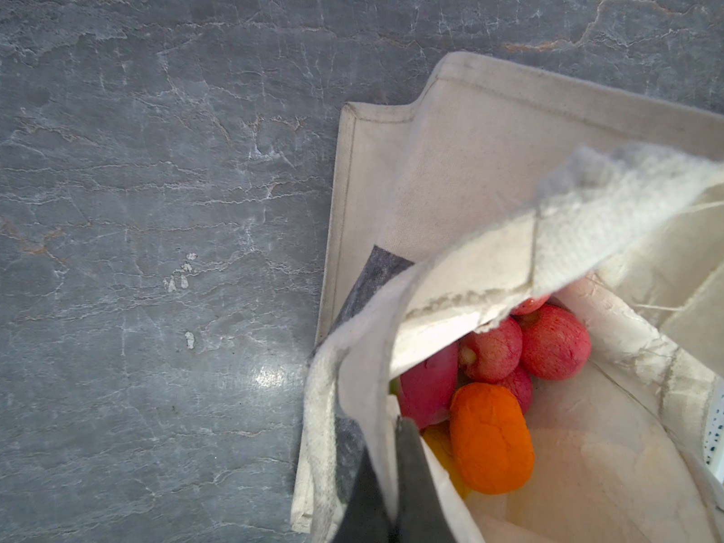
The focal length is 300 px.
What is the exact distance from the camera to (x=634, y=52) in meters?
0.272

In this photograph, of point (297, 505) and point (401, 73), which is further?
point (297, 505)

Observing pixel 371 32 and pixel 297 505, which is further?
pixel 297 505

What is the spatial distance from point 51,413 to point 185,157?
0.755 ft

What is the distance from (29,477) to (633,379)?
0.519 m

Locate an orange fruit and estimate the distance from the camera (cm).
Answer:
(492, 437), 20.8 cm

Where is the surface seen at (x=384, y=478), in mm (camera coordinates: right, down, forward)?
(5, 43, 68)

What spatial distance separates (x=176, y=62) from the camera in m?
0.243

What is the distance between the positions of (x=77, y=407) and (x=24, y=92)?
0.760 feet

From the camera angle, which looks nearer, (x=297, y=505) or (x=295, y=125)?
(x=295, y=125)

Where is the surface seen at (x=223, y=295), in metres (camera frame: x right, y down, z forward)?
(-0.118, 0.020, 0.275)

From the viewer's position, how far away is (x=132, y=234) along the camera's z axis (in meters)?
0.261

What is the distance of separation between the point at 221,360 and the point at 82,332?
10.8cm

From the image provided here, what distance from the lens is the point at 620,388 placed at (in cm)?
23.8

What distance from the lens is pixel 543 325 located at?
25.0cm

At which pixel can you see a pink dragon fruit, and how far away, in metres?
(428,390), 0.218 metres

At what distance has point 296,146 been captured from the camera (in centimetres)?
26.0

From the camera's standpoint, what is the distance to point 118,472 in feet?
0.961

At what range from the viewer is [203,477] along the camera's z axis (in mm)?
302
